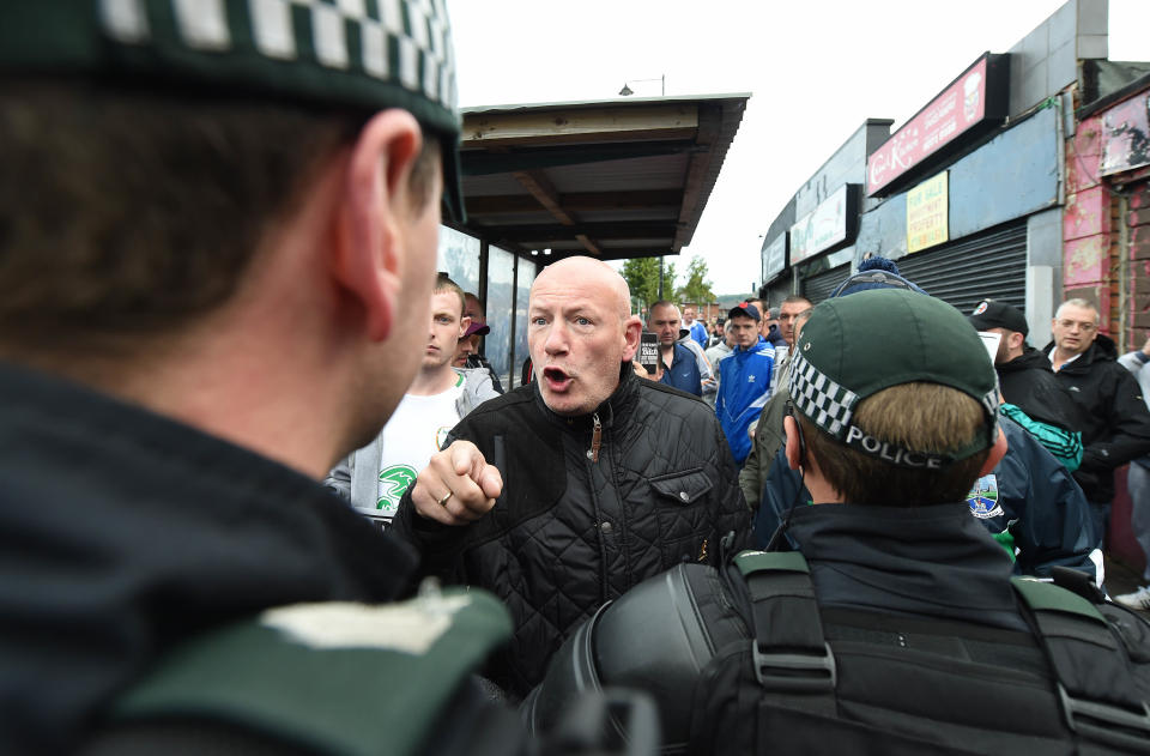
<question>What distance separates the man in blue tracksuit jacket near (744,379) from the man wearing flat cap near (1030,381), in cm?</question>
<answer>134 centimeters</answer>
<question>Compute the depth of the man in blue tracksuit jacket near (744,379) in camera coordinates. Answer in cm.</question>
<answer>369 centimeters</answer>
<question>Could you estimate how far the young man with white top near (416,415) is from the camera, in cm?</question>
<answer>209 centimeters</answer>
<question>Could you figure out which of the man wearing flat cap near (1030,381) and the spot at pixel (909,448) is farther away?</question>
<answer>the man wearing flat cap near (1030,381)</answer>
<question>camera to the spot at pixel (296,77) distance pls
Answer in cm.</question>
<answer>58 centimeters</answer>
